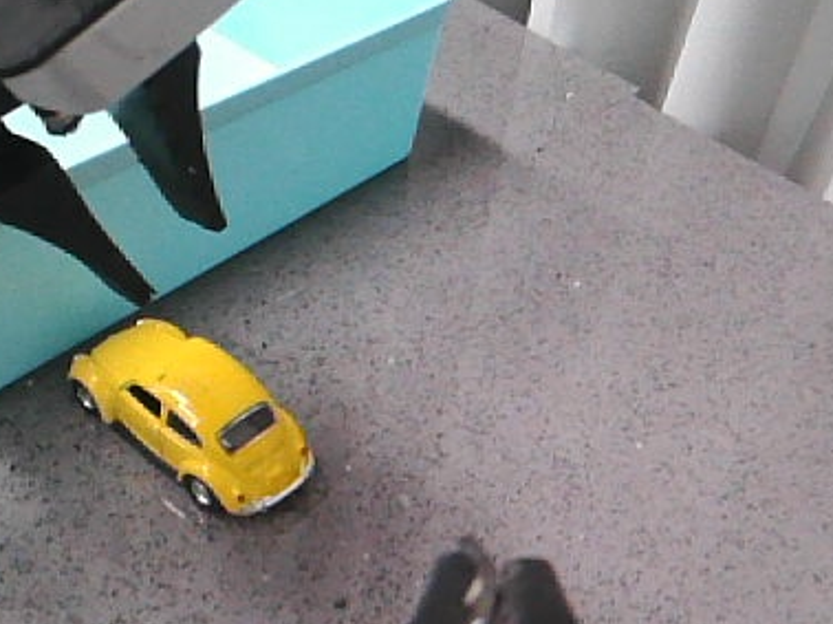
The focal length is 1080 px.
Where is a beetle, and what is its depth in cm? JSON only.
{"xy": [192, 413], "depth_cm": 40.8}
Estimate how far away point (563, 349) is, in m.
0.522
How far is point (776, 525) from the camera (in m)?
0.465
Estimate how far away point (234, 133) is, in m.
0.466
